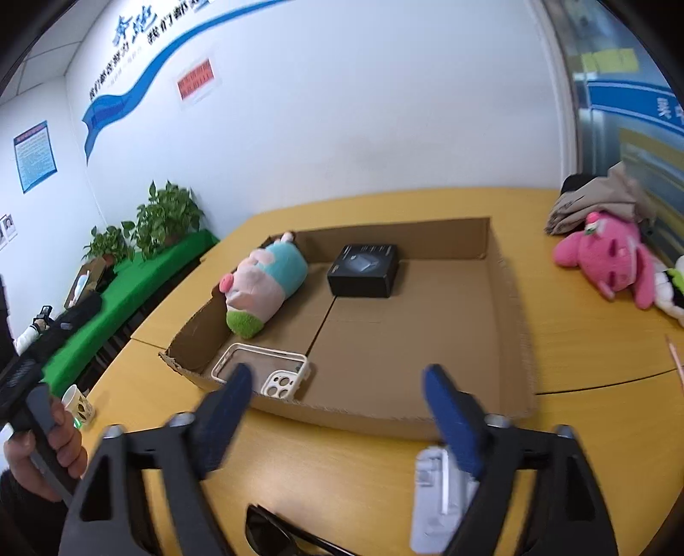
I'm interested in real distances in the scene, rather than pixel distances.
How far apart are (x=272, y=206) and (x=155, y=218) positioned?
0.610 meters

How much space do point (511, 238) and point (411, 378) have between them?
0.407 meters

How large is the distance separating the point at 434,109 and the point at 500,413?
2.839 ft

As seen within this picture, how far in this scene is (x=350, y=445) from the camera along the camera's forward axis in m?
0.242

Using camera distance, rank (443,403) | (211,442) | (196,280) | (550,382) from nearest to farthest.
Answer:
(211,442), (443,403), (550,382), (196,280)

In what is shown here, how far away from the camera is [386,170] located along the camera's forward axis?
0.855 m

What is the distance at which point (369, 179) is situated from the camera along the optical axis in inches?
35.32

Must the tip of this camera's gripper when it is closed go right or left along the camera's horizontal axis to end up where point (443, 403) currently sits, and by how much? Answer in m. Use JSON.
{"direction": "right", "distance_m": 0.037}

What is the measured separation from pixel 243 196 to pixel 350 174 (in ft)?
1.702

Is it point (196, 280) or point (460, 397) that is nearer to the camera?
point (460, 397)

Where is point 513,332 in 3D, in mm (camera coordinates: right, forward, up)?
(177, 223, -39)

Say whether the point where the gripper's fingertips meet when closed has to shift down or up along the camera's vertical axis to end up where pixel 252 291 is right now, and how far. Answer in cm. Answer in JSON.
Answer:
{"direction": "up", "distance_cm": 4.2}

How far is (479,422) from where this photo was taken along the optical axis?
0.068 metres

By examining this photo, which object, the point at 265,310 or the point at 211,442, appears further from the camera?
the point at 265,310

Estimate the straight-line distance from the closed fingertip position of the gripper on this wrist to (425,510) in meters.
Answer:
0.165

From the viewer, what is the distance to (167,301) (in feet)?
2.131

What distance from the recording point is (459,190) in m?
0.770

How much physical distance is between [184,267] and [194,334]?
0.969 meters

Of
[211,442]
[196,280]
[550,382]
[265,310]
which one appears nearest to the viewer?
[211,442]

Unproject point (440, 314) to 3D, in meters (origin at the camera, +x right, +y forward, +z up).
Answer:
(0.145, 0.353, -0.028)

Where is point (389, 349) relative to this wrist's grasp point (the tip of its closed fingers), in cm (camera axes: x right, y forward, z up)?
(6.3, 20.0, -3.4)

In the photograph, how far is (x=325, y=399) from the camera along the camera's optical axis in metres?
0.294

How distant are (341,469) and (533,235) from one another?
1.897 ft

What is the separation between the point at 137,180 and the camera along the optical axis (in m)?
1.185

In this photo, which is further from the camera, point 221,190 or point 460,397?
point 221,190

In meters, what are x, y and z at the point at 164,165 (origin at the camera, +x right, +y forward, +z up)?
(-0.958, 1.075, 0.707)

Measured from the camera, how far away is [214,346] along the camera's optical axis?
15.83 inches
